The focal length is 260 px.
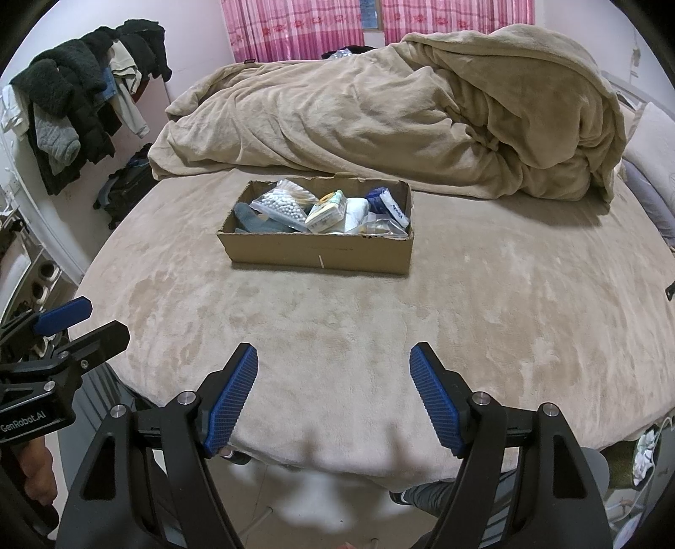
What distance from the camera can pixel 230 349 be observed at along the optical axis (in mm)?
289

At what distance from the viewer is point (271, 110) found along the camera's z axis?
45.2 cm

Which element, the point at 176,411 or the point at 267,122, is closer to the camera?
the point at 176,411

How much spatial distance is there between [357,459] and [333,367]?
0.340 feet

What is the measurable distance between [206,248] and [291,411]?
0.295m

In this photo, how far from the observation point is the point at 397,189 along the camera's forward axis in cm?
35.5

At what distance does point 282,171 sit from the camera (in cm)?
52.8

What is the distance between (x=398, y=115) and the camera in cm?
36.2

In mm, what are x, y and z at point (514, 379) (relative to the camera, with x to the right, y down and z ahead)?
(206, 117, 228)

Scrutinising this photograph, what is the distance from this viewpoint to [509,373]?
0.233m

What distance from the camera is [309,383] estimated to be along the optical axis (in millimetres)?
259

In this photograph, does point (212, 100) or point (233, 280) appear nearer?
point (233, 280)

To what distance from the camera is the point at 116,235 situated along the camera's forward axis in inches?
18.77

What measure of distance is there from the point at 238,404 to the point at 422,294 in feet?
0.884

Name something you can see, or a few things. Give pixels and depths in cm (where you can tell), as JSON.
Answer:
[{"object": "shallow cardboard box", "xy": [317, 254], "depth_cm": 32.0}, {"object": "grey glove", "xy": [253, 220], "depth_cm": 36.0}, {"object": "blue box", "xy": [388, 203], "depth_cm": 30.2}, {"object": "small cream packet", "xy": [325, 216], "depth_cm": 30.7}, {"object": "bed", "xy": [527, 321], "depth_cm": 26.4}, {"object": "rack", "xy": [80, 110]}]

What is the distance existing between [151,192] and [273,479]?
2.916ft

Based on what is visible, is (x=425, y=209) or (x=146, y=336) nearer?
(x=146, y=336)

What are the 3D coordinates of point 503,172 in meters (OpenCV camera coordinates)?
(0.333, -0.205, 0.401)
